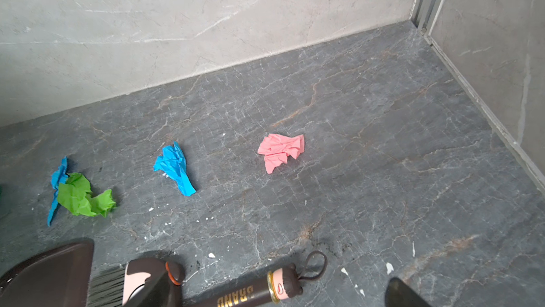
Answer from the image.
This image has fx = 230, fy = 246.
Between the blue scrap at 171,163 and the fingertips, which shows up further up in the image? The blue scrap at 171,163.
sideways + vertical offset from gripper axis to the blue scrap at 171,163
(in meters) Left 0.157 m, then down 0.075 m.
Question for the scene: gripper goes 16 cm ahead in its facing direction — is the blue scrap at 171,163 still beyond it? Yes.
